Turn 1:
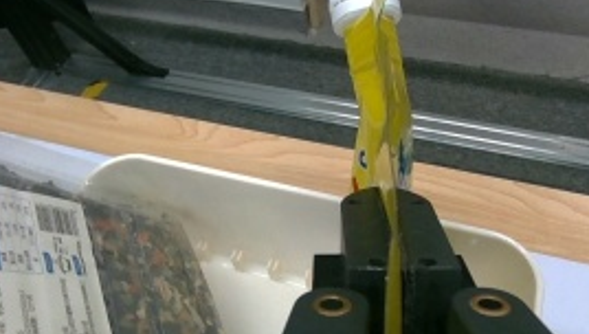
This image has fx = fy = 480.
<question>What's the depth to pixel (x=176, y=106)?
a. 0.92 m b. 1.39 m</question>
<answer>b.</answer>
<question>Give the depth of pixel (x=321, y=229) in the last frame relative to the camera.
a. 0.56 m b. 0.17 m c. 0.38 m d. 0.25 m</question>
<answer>d.</answer>
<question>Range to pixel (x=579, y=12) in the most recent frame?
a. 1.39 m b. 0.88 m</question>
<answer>a.</answer>
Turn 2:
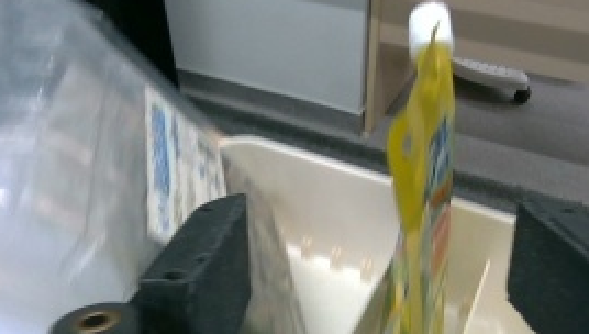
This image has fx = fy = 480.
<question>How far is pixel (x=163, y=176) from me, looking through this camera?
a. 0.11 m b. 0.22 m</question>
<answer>b.</answer>
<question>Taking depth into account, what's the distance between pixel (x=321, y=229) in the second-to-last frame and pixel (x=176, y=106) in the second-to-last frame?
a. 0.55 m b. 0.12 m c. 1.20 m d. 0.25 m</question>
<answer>c.</answer>
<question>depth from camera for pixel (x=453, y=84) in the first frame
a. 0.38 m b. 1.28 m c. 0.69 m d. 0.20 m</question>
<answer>b.</answer>
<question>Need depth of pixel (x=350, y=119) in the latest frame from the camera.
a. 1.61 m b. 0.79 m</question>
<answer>a.</answer>
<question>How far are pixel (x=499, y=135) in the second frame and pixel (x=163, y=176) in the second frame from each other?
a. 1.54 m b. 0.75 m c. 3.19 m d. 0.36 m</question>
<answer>a.</answer>
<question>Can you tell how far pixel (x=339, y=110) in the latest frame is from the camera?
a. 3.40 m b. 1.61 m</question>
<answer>b.</answer>
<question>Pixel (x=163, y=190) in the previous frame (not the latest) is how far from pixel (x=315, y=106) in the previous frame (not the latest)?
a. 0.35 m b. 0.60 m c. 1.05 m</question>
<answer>c.</answer>
